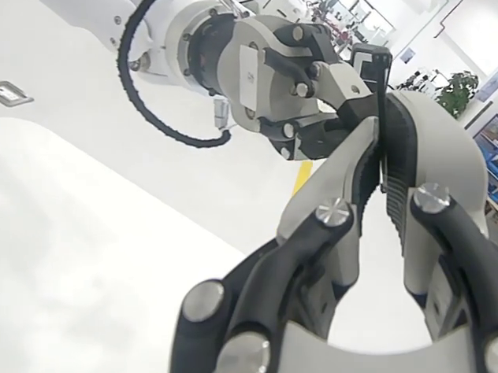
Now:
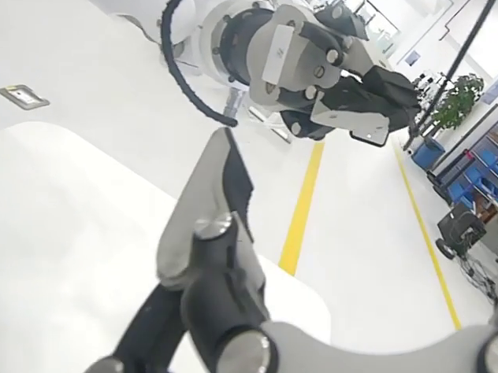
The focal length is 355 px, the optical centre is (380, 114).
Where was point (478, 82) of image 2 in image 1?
[473, 79]
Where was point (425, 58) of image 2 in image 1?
[420, 56]
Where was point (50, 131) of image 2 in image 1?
[16, 127]
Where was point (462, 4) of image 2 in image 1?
[457, 1]
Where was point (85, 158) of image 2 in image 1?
[54, 156]
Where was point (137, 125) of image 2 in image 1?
[124, 122]
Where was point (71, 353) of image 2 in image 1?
[29, 361]
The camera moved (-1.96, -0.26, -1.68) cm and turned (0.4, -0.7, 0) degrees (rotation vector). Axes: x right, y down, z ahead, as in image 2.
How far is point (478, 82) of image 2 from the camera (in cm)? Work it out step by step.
In image 1: (473, 79)
Lens distortion: small
Corrected for the turn = (473, 79) rotated by (-0.4, 0.7, 0) degrees = (478, 81)
Disparity in y = 81 − 82 = -1 px, too small to triangulate
Estimated depth ≈ 622.3 cm
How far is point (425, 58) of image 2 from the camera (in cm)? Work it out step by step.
In image 1: (420, 56)
Lens distortion: small
Corrected for the turn = (420, 56) rotated by (-0.4, 0.7, 0) degrees = (424, 58)
Disparity in x = 424 − 425 = -1 px, too small to triangulate
Estimated depth ≈ 1054.8 cm
